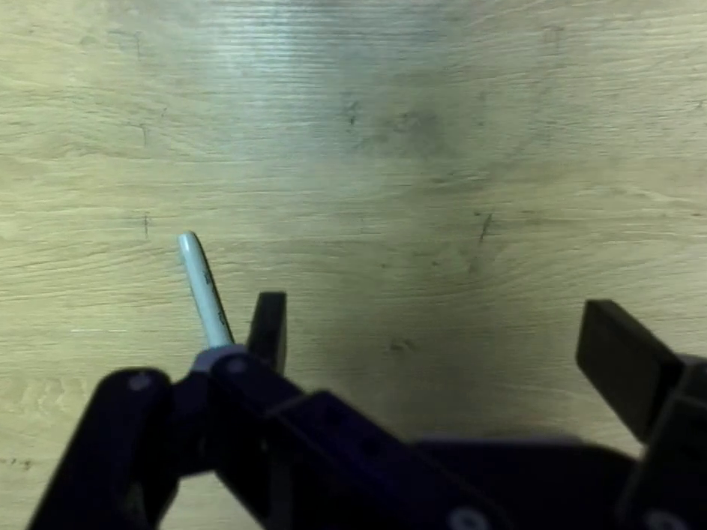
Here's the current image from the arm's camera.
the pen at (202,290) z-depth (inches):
15.0
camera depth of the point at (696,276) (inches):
16.1
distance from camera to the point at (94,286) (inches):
15.6
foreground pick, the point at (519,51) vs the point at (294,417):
point at (294,417)
